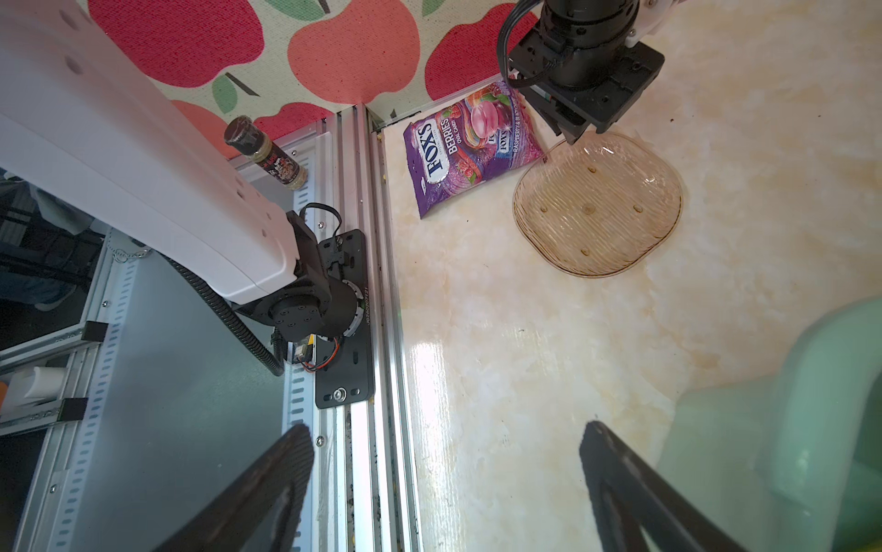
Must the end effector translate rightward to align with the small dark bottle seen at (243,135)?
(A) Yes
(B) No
B
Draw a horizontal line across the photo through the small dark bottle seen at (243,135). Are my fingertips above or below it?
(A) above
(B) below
B
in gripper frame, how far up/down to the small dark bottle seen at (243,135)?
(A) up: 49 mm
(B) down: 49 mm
A
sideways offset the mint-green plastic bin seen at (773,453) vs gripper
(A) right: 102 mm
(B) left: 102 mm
A
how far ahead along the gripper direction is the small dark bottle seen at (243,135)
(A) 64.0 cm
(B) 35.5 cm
B
